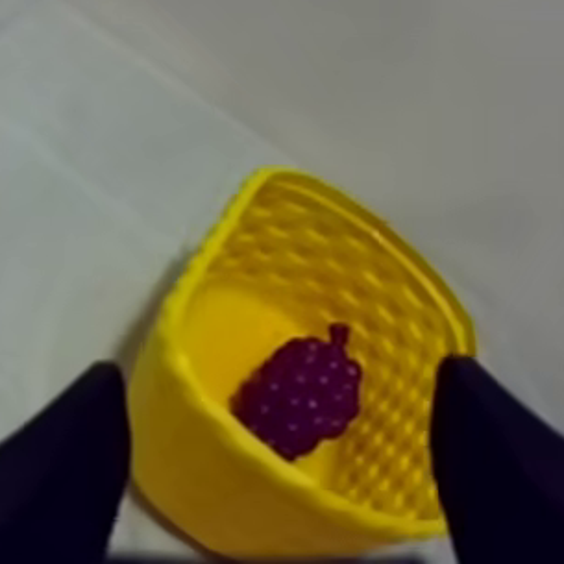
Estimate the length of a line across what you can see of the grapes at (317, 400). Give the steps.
Real span ≈ 6.0 cm
Edge pixels: (274, 354), (344, 428)
Apparent span = √((344 − 274)² + (428 − 354)²) = 102 px
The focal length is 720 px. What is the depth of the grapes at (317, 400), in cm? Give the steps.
Distance from the camera = focal length × real span / apparent span = 720 × 6.0 / 102 = 42.4 cm
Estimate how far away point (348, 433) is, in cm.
45.4
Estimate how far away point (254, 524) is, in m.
0.31
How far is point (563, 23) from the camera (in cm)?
55.9
